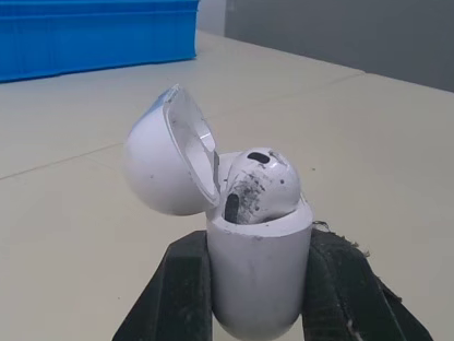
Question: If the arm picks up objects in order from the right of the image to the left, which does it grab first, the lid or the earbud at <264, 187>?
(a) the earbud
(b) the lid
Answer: (a)

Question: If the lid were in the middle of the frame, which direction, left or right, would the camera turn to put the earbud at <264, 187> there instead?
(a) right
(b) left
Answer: (a)

